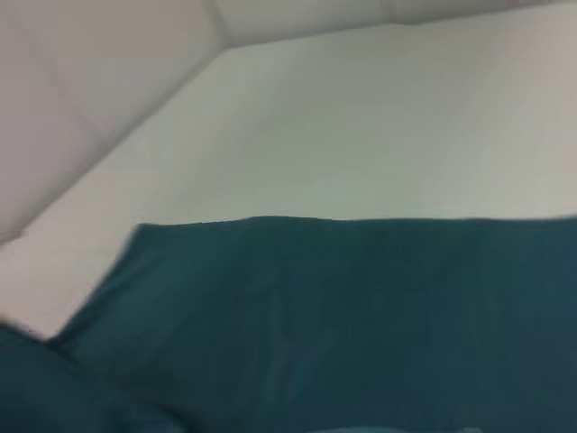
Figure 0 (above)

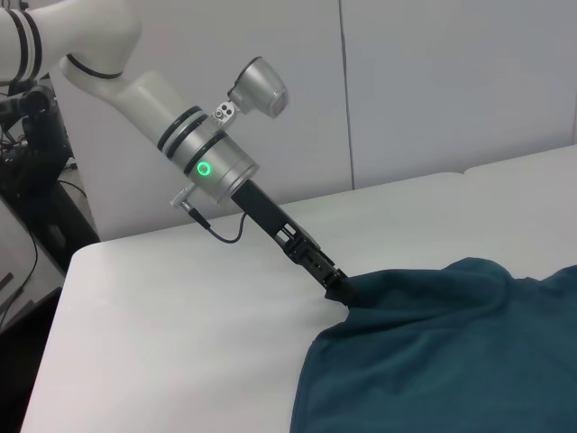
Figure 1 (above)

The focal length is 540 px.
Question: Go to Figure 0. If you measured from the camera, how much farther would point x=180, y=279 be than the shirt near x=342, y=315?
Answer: 12.5 centimetres.

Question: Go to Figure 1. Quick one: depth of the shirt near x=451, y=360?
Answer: 46.7 centimetres.

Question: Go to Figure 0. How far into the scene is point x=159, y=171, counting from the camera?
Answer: 82.2 centimetres.

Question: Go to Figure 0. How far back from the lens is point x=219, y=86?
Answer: 99.2 centimetres.

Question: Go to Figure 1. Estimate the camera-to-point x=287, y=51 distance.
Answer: 73.3 centimetres.

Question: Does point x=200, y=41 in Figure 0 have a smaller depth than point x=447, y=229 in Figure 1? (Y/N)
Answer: N.

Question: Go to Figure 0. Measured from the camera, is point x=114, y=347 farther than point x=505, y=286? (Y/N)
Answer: Y.

